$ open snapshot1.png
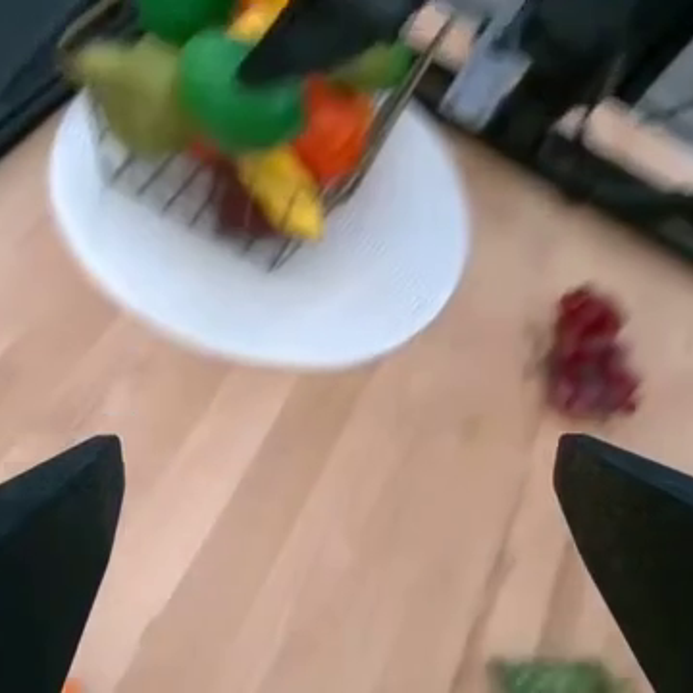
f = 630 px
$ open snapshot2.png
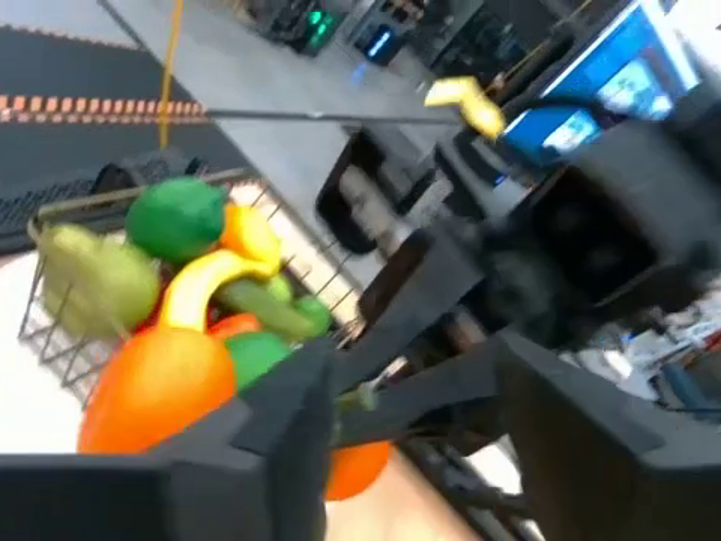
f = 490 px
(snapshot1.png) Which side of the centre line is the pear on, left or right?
left

